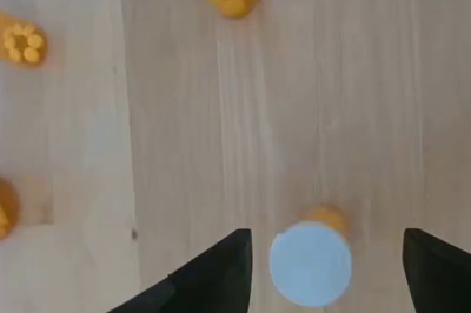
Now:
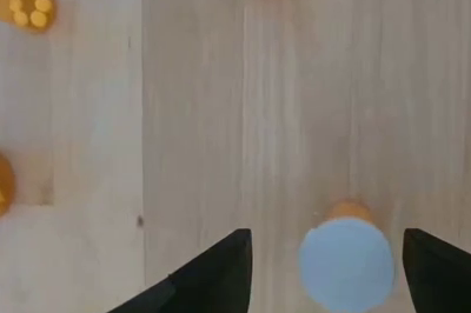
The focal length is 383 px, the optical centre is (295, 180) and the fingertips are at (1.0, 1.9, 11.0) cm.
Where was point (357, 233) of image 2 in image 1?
[316, 236]
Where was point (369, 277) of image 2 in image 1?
[328, 273]
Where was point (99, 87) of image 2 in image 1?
[89, 114]
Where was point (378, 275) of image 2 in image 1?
[336, 271]
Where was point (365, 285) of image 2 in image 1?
[327, 280]
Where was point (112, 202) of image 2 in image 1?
[107, 219]
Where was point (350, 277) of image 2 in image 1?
[313, 273]
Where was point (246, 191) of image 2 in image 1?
[229, 200]
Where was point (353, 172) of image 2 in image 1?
[324, 178]
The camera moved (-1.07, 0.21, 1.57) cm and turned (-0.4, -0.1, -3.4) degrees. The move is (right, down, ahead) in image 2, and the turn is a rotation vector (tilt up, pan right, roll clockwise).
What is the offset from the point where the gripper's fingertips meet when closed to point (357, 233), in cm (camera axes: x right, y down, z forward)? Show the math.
In image 1: (316, 236)
Lens distortion: small
Without the rotation = (316, 236) rotated by (0.4, 0.1, 3.4) degrees = (313, 234)
Parallax in x = 313 - 357 = -44 px
Pixels from centre = 313 - 295 = 18 px
Depth = (focal length * move right - pixels from centre * move ahead) / parallax = (383 * (-1.07) - 18 * 1.57) / (-44) = (-409.81 - 28.26) / (-44) = -438.07 / (-44) = 10.0 cm
Right of the camera = (x - centre x) * depth / focal length = (357 - 295) * 10.0 / 383 = 1.6 cm
Down from the camera = (y - centre y) * depth / focal length = (233 - 180) * 10.0 / 383 = 1.4 cm
From the fingertips = (right, down, depth) - fingertips = (1.6, 1.4, 10.0) - (1.0, 1.9, 11.0) = (0.6, -0.5, -1.0) cm
Between the fingers? yes
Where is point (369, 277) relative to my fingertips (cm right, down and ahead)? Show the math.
In image 1: (328, 273)
Lens distortion: small
Without the rotation = (328, 273) rotated by (0.4, 0.1, 3.4) degrees = (323, 272)
Parallax in x = 323 - 369 = -46 px
Pixels from centre = 323 - 295 = 28 px
Depth = (focal length * move right - pixels from centre * move ahead) / parallax = (383 * (-1.07) - 28 * 1.57) / (-46) = (-409.81 - 43.96) / (-46) = -453.77 / (-46) = 9.9 cm
Right of the camera = (x - centre x) * depth / focal length = (369 - 295) * 9.9 / 383 = 1.9 cm
Down from the camera = (y - centre y) * depth / focal length = (277 - 180) * 9.9 / 383 = 2.5 cm
From the fingertips = (right, down, depth) - fingertips = (1.9, 2.5, 9.9) - (1.0, 1.9, 11.0) = (0.9, 0.6, -1.1) cm
Between the fingers? yes
